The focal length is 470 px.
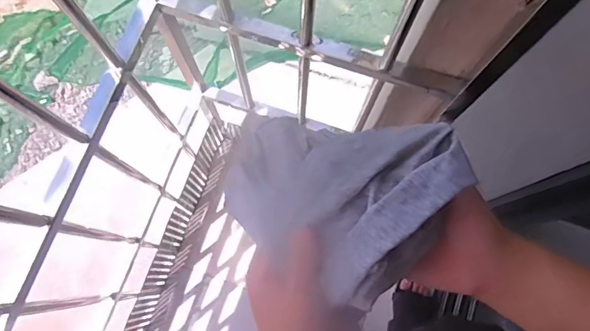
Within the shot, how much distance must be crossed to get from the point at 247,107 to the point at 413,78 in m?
0.455

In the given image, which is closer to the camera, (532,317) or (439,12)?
(532,317)

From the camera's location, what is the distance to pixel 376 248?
26.1 cm

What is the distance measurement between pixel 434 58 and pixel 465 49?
1.93 inches

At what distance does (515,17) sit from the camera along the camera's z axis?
505mm

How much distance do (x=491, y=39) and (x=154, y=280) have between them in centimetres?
109.2

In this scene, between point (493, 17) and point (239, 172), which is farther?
point (493, 17)

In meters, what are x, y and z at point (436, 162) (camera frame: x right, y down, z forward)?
(0.086, -0.002, 0.285)

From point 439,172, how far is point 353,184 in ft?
0.171

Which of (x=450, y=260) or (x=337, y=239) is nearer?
(x=337, y=239)

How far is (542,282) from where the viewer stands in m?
0.324

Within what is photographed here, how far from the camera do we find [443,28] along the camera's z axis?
551 mm

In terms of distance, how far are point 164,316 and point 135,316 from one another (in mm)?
79

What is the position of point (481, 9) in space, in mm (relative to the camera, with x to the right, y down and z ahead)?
(202, -170, 508)

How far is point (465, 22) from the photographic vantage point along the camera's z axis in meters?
0.534

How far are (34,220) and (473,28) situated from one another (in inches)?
23.28

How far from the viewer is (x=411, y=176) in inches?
11.14

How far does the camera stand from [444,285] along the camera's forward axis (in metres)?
0.364

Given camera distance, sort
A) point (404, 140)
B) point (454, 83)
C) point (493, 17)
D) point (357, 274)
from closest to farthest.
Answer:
point (357, 274), point (404, 140), point (493, 17), point (454, 83)

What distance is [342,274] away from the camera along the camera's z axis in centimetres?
27.4

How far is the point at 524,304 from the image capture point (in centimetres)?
33.3

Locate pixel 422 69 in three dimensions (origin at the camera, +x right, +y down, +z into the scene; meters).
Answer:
(0.185, -0.139, 0.676)

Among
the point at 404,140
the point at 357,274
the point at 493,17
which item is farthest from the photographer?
the point at 493,17
